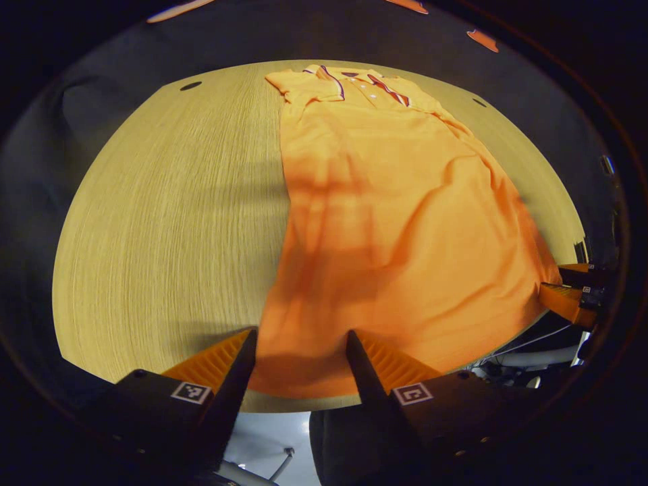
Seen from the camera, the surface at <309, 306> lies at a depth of 14 cm.
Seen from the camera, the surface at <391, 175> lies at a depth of 20 cm.
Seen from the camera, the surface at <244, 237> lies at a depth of 16 cm.
